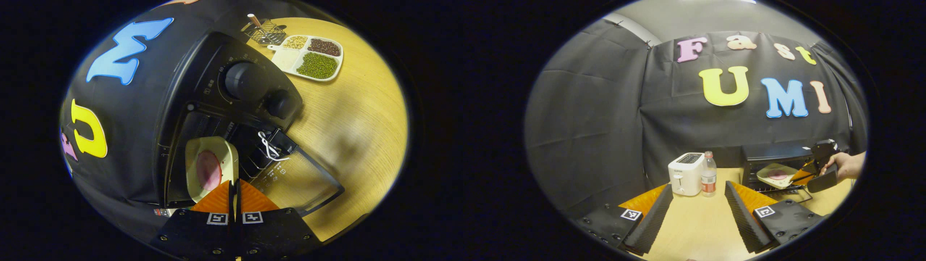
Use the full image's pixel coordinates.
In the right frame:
> Is the distance from the camera to the oven at column 770, row 153 smaller than the distance from the camera to the point at column 717, row 103? Answer yes or no.
Yes
> Is the distance from the camera to the plate at column 776, row 175 smaller than the distance from the camera to the point at column 675, row 78? Answer yes or no.
Yes
> Is the distance from the camera to the point at column 789, row 153 smaller than the distance from the camera to the point at column 770, row 84? Answer yes or no.
Yes
